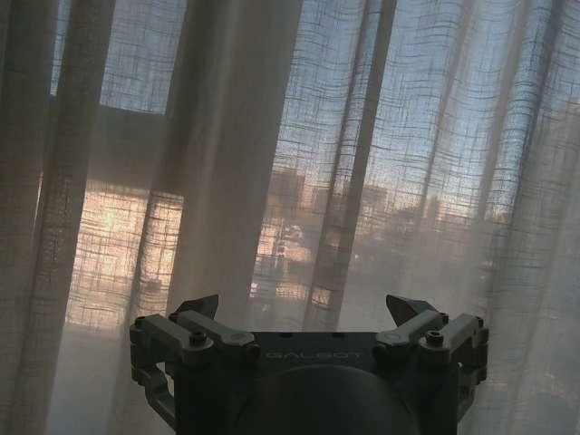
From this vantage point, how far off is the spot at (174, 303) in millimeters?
620
